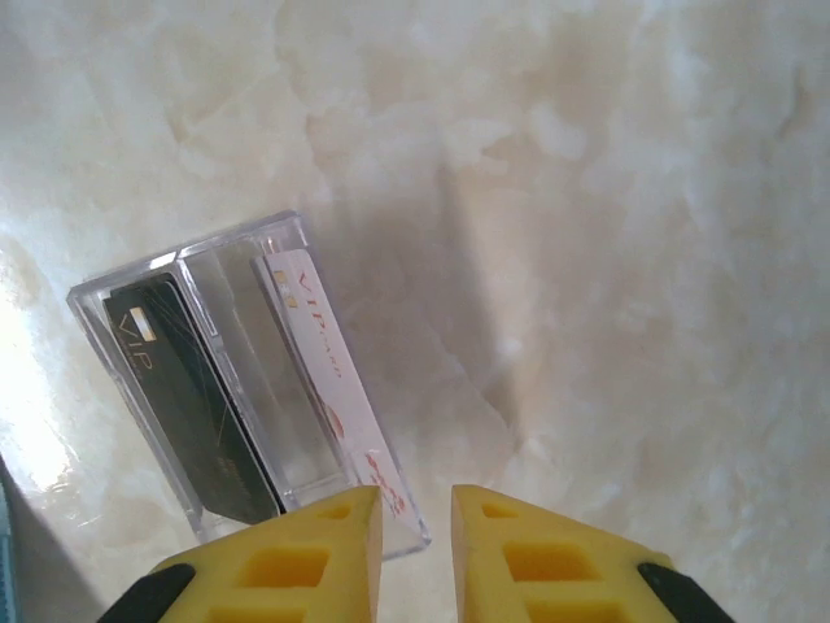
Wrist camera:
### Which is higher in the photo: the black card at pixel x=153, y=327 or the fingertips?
the black card at pixel x=153, y=327

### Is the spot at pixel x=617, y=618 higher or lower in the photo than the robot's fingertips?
lower

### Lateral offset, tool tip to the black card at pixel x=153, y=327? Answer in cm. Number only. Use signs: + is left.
+7.8

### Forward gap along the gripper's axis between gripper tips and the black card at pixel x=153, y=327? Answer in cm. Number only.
6.5

